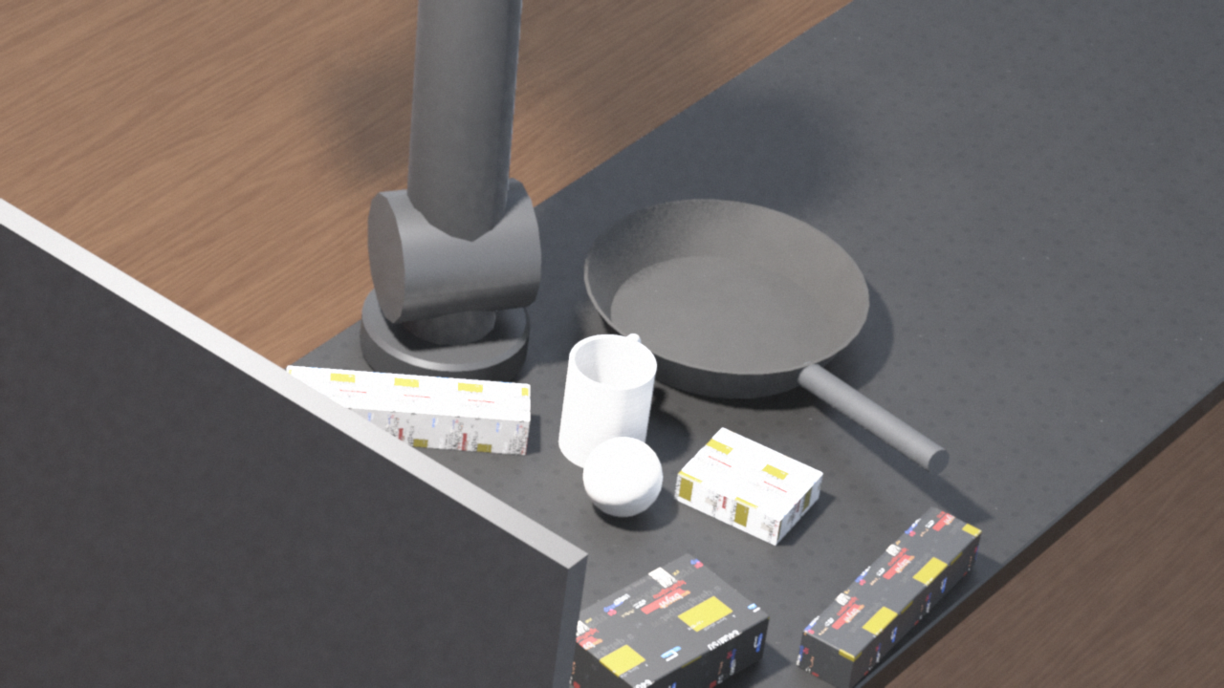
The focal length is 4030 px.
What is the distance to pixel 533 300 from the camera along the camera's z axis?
3.264 m

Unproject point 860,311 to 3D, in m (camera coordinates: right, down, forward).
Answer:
(0.207, -0.028, 3.366)

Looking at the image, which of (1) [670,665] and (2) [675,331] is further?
(2) [675,331]

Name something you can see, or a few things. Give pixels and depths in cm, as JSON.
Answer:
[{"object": "mug", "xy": [605, 395], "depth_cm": 317.7}, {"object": "pan", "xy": [741, 307], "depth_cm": 341.0}]

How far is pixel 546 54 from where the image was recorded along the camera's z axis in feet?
17.098

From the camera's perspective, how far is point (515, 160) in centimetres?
502.0

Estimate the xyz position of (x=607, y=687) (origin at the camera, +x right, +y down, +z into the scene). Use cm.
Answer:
(-0.3, 25.5, 298.9)

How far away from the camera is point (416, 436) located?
10.552 ft

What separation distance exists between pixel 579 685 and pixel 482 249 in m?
0.397

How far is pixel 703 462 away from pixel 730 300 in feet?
0.822

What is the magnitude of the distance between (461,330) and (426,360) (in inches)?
1.55

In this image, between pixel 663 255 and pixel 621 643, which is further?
pixel 663 255

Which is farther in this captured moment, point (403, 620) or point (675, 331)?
point (675, 331)

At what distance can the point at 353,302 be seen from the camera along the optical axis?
4756 millimetres

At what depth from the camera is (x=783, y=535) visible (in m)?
3.184

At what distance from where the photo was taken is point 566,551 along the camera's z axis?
254.0cm

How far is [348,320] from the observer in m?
4.727

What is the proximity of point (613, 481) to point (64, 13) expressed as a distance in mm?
2204
